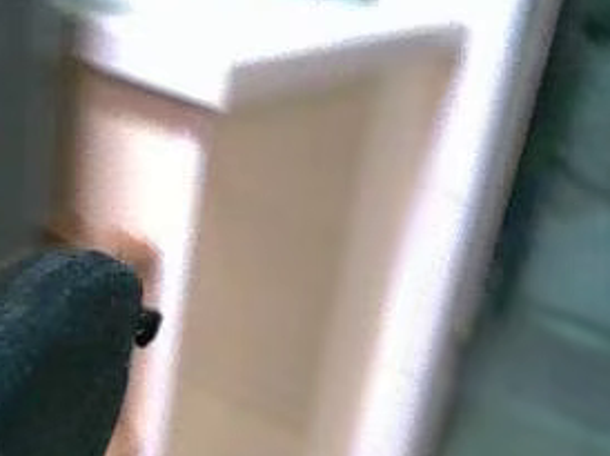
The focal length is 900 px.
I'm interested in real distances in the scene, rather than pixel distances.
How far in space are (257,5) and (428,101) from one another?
28.3 cm

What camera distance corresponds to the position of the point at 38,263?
9.0 cm

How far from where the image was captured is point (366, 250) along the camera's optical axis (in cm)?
105.1

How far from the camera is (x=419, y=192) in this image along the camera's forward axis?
44.52 inches

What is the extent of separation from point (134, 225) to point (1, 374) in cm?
63.5

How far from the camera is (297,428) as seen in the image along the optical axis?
41.28 inches

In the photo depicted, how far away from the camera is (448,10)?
104.6cm

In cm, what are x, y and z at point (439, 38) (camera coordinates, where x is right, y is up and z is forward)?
(14.9, 20.9, 97.8)

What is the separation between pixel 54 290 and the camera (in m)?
0.084

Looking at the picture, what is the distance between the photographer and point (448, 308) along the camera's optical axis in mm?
1185

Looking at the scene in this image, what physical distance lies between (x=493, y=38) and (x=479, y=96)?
2.79 inches

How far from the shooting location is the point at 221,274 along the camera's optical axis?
29.79 inches

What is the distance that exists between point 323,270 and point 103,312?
0.870 metres

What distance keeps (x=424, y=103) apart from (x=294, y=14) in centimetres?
24.7

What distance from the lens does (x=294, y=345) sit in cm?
95.9

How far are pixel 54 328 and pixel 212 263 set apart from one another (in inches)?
25.89

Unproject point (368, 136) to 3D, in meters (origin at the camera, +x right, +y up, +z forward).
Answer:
(0.068, 0.097, 0.947)

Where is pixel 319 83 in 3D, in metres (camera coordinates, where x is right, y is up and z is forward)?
(0.013, 0.123, 0.763)
